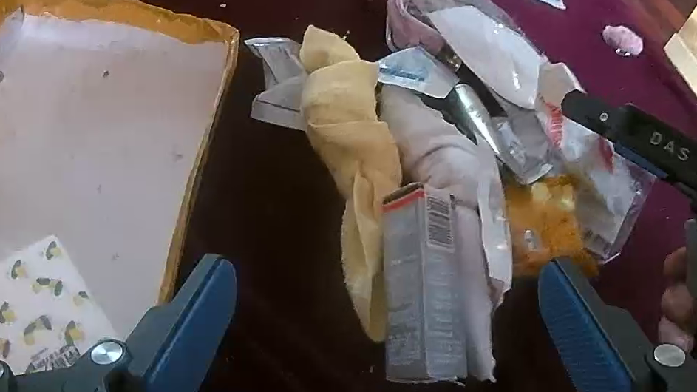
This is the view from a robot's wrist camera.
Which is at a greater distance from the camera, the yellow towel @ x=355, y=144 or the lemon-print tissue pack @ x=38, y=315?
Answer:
the yellow towel
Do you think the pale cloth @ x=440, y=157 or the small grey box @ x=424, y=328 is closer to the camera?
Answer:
the small grey box
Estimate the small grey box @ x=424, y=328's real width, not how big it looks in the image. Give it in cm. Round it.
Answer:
~3 cm
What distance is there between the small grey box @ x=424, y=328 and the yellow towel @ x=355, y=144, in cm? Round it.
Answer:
~10 cm
